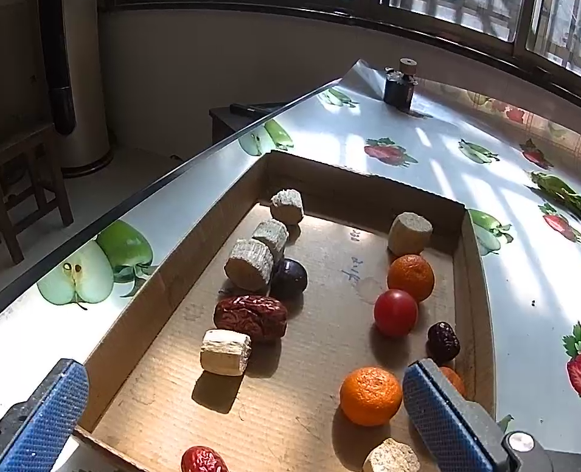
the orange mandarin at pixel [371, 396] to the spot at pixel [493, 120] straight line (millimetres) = 693
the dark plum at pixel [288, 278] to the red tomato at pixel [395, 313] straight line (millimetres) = 75
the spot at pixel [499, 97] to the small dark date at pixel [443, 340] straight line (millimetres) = 1259
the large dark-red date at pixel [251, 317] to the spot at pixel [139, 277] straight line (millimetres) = 96
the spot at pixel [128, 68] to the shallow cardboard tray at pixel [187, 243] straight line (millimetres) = 1861
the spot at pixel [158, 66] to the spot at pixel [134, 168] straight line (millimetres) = 554
